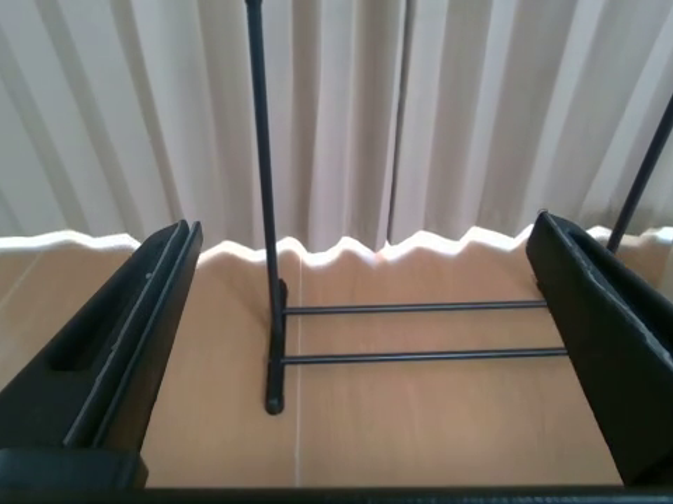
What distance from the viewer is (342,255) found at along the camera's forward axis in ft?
4.662

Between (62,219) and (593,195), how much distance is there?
63.27 inches

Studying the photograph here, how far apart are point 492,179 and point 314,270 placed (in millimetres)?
589

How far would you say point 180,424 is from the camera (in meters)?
0.953

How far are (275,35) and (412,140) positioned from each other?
433 mm

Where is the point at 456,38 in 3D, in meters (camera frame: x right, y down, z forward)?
(0.288, -0.516, 1.101)

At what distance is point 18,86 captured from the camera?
1.116 meters

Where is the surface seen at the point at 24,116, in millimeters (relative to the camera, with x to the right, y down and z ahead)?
(-812, -352, 1166)

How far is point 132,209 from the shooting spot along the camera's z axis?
52.93 inches

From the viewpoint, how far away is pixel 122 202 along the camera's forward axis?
1334mm

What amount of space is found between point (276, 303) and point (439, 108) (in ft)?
2.179

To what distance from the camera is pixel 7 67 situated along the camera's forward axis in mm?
1087

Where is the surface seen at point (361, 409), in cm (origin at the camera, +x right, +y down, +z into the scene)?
(5.2, 34.0, 98.6)

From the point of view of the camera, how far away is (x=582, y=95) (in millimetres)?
1206

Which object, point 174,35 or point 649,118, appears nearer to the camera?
point 174,35

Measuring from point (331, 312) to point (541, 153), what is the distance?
2.365 ft

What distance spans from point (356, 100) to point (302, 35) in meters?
0.208

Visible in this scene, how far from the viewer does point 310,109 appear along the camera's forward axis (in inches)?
45.29

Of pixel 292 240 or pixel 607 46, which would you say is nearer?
pixel 607 46

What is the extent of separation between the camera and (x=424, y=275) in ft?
4.421
